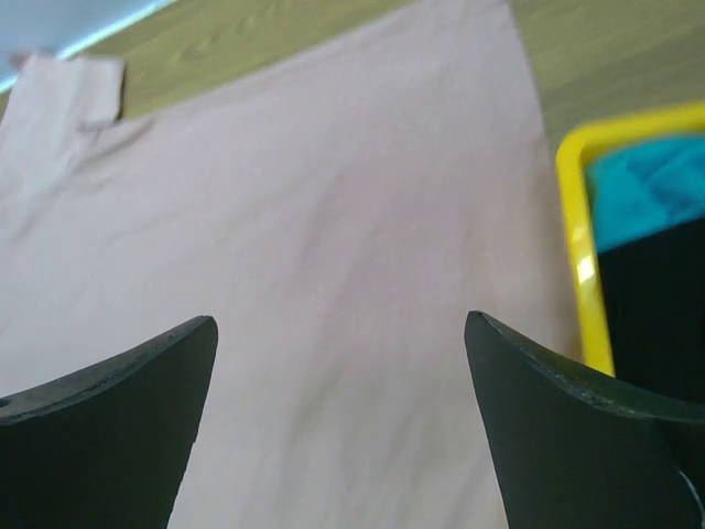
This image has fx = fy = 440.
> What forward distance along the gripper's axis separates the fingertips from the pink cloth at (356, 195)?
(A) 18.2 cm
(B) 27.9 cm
A
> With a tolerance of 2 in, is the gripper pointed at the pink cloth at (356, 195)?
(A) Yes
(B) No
B
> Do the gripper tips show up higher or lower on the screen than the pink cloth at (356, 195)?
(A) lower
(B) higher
A
